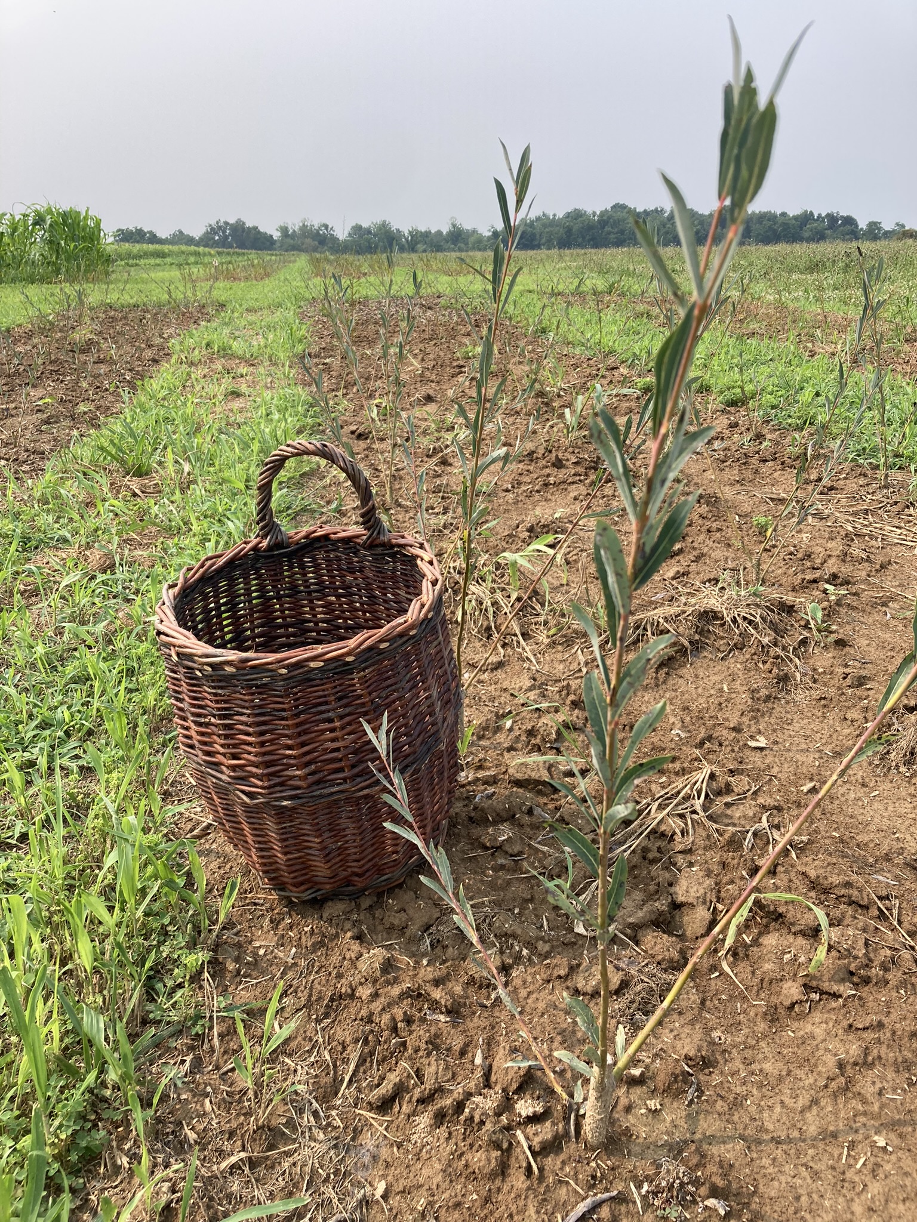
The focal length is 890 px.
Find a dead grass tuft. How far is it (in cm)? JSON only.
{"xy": [728, 622], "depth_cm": 149.0}
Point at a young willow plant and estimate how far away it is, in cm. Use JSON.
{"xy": [647, 558], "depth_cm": 55.7}
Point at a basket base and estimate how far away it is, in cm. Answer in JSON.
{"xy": [350, 892], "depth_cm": 106.5}
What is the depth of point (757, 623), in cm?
147.8
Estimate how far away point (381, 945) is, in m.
1.02
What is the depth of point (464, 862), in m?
1.12
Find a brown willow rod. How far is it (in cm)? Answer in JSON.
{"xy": [536, 580], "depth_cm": 109.8}
